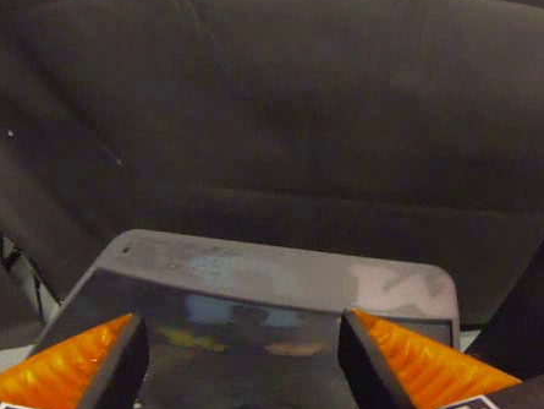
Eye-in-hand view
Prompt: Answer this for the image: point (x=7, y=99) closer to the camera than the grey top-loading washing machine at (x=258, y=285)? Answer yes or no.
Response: no

